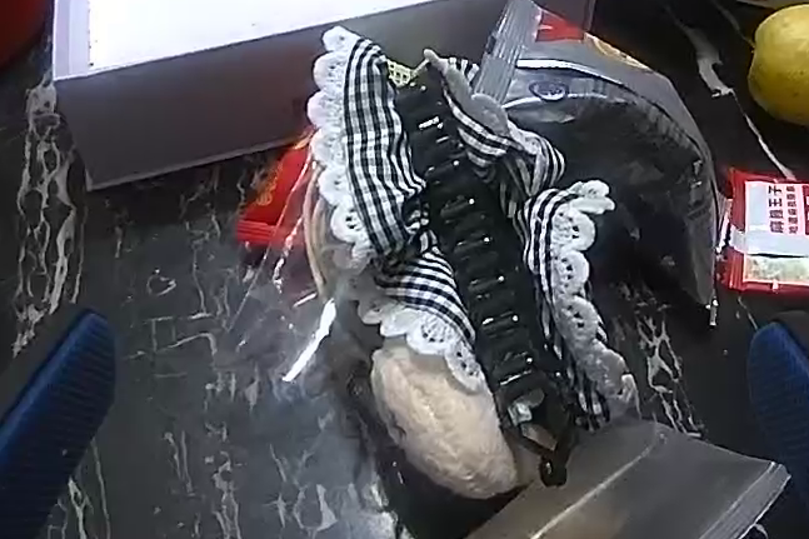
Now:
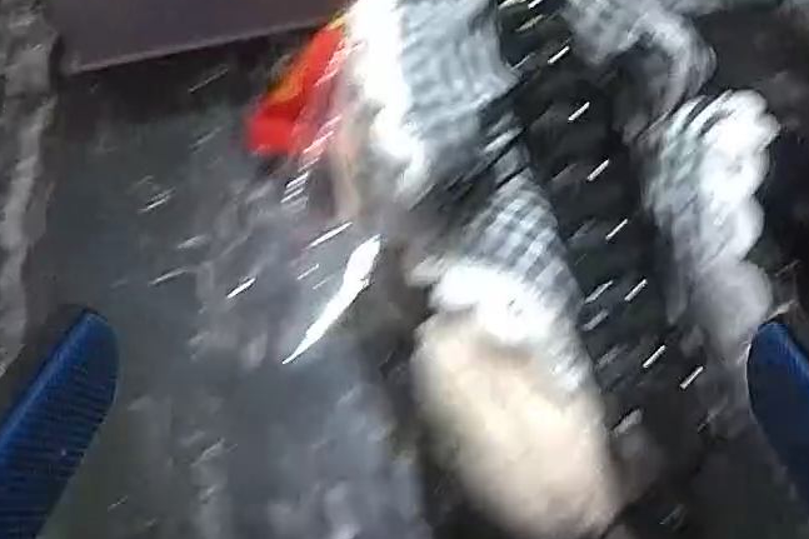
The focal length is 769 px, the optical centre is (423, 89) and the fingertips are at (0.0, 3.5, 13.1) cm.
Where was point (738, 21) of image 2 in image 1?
[593, 126]
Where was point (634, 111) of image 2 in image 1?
[511, 197]
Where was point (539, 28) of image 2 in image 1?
[442, 144]
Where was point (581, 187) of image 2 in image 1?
[473, 253]
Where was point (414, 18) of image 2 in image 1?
[355, 143]
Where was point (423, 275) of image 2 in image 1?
[371, 319]
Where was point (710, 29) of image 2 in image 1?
[571, 133]
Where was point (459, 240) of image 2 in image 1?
[394, 293]
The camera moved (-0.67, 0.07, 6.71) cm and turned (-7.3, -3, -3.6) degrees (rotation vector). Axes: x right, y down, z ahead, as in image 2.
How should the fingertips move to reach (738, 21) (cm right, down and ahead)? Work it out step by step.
In image 1: (593, 126)
Lens distortion: too large to triangulate
Depth by eye ≈ 16.3 cm
Right of the camera ≈ 7.1 cm
Down from the camera ≈ -1.5 cm
Offset = (right, down, depth) - fingertips = (7.1, -1.5, 16.3) - (0.0, 3.5, 13.1) = (7.1, -5.0, 3.2) cm
Between the fingers? no
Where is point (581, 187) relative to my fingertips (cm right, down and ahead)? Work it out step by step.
In image 1: (473, 253)
Lens distortion: small
Corrected for the turn = (473, 253) rotated by (7.3, 3, 3.6) degrees = (505, 157)
Shift in x = 505 - 581 = -76 px
Pixels from centre = 505 - 423 = 82 px
Depth = (focal length * move right - pixels from centre * move ahead) / shift = (769 * (-0.67) - 82 * 6.71) / (-76) = (-515.23 - 550.22) / (-76) = -1065.45 / (-76) = 14.0 cm
Right of the camera = (x - centre x) * depth / focal length = (581 - 423) * 14.0 / 769 = 2.9 cm
Down from the camera = (y - centre y) * depth / focal length = (187 - 89) * 14.0 / 769 = 1.8 cm
Offset = (right, down, depth) - fingertips = (2.9, 1.8, 14.0) - (0.0, 3.5, 13.1) = (2.9, -1.7, 0.9) cm
Between the fingers? maybe
